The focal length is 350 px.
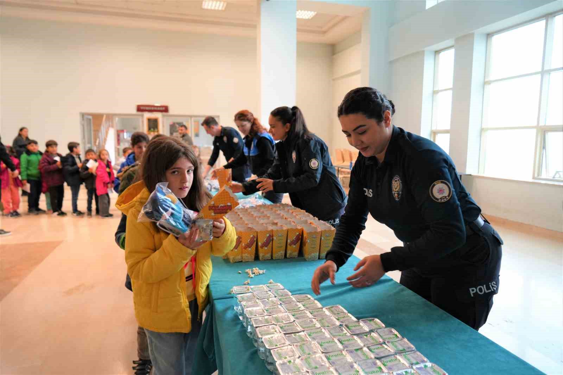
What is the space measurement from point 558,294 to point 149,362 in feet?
11.2

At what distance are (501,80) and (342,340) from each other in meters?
6.83

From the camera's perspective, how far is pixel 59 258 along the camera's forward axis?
162 inches

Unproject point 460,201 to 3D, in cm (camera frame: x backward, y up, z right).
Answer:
(-121, -5, 62)

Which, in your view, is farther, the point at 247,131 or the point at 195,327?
the point at 247,131

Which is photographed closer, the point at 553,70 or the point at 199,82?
the point at 553,70

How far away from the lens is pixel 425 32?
24.1ft

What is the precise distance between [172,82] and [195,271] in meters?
10.5

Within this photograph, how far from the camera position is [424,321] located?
115cm

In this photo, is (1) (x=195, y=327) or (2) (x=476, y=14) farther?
(2) (x=476, y=14)

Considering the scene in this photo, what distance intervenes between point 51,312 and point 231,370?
2.57 metres

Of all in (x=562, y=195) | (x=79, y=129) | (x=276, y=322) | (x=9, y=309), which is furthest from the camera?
(x=79, y=129)

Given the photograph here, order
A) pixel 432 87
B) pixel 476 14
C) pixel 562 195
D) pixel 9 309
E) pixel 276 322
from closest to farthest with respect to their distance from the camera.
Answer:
pixel 276 322
pixel 9 309
pixel 562 195
pixel 476 14
pixel 432 87

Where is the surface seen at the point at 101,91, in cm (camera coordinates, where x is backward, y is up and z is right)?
(-1030, 282, -531)

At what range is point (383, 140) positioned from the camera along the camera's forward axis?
121 centimetres

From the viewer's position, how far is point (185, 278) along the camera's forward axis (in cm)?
133

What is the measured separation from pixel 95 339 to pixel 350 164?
24.2 ft

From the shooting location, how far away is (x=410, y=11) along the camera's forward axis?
25.6 feet

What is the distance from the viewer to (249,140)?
145 inches

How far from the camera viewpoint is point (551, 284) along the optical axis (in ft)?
10.9

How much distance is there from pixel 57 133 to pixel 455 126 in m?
10.5

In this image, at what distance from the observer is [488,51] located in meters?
6.41

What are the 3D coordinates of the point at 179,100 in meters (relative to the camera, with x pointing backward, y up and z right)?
(-10.91, 2.71, -3.19)
